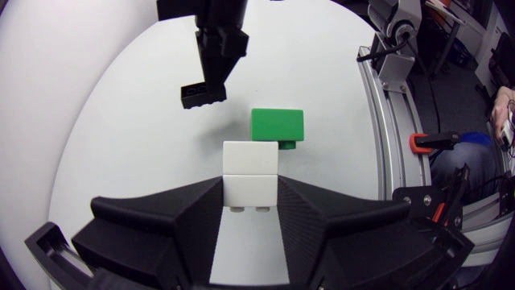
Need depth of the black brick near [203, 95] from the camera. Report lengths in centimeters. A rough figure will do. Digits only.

24

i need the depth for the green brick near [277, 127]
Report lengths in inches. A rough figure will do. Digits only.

4

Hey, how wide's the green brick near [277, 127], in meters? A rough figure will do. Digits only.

0.02

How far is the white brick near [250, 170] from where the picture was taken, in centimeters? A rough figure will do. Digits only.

10

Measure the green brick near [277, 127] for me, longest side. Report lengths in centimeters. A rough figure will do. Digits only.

3

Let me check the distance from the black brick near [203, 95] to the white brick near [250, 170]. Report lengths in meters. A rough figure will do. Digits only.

0.16

